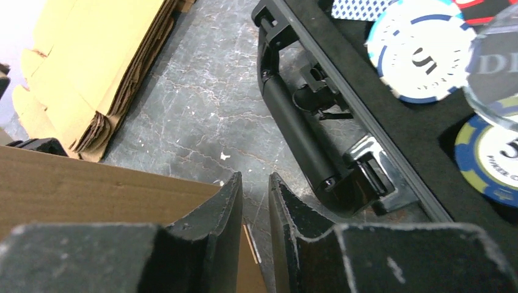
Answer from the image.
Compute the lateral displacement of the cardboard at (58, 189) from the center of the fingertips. Left by 78 mm.
